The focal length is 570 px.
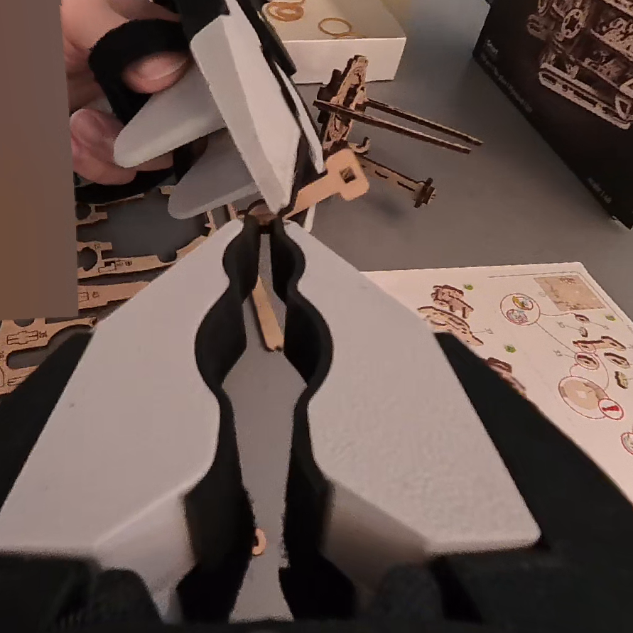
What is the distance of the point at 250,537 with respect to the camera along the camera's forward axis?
0.213 metres

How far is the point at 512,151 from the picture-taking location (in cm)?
39.1

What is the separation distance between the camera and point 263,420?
242mm

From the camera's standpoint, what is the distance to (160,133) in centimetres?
17.1

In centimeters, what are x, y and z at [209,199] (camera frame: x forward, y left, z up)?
(19.5, 3.8, 4.2)

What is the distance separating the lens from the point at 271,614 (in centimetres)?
20.2

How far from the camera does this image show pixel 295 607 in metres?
0.204

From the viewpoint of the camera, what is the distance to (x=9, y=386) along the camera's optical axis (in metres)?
0.224

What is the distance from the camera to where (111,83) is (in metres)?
0.187

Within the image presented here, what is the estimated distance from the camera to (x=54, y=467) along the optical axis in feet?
0.237
